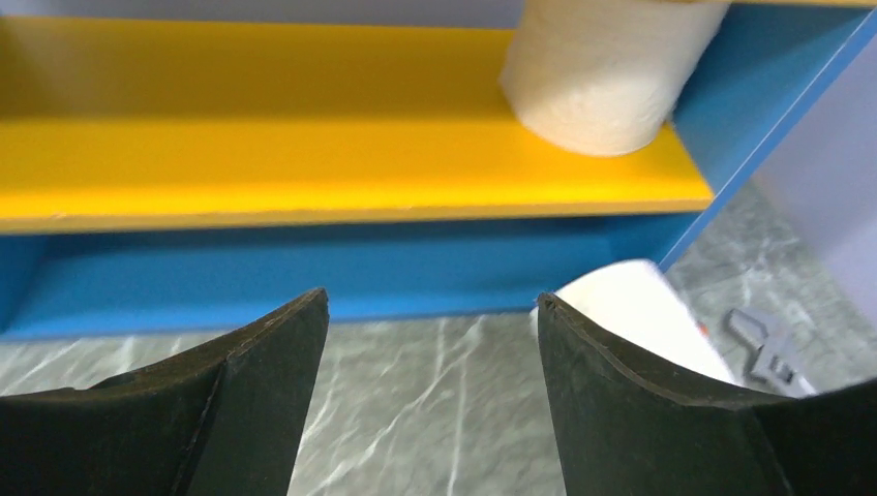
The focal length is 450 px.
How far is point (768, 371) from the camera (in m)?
0.358
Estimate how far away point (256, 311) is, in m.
0.353
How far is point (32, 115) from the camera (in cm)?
27.4
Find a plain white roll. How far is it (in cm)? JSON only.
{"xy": [604, 54], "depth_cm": 25.6}
